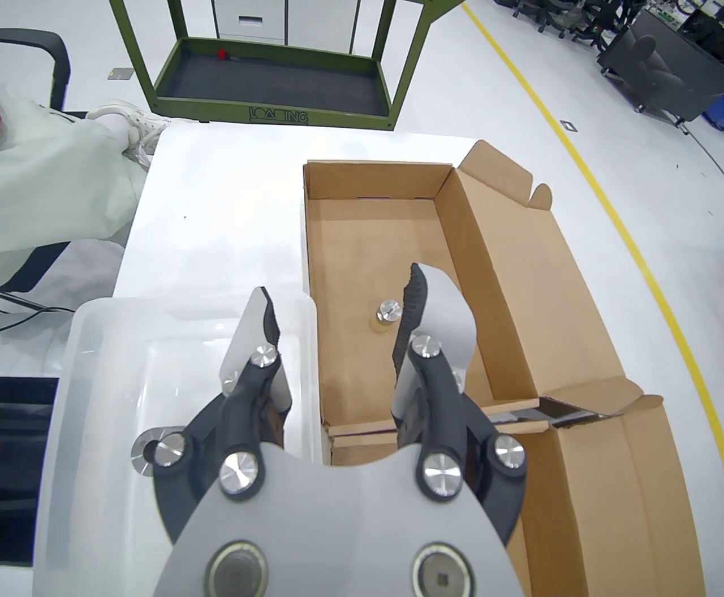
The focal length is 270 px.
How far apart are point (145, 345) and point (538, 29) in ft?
14.410

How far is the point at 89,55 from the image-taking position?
1331 mm

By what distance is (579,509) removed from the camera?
0.227 m

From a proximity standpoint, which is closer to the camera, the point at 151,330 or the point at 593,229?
the point at 151,330

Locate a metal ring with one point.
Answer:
(146, 449)

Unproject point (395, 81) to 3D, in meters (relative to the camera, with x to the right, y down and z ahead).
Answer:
(0.242, -1.302, 1.658)

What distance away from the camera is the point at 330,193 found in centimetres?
40.1

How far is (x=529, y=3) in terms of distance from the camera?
8.889ft

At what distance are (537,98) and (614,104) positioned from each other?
1.066 metres

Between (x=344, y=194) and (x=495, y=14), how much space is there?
383.1cm

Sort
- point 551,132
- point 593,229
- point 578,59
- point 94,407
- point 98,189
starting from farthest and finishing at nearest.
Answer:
point 578,59 > point 551,132 > point 593,229 > point 98,189 > point 94,407

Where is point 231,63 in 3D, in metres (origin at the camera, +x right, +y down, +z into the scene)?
(-0.397, -0.717, 0.820)

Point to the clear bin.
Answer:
(84,323)

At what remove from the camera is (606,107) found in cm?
214.9

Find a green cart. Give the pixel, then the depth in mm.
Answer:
[271,83], 805 mm

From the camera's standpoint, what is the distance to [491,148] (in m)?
0.392

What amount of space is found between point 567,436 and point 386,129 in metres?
0.804

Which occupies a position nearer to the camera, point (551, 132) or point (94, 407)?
point (94, 407)

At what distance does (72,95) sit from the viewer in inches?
46.64

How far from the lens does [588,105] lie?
2.075 metres
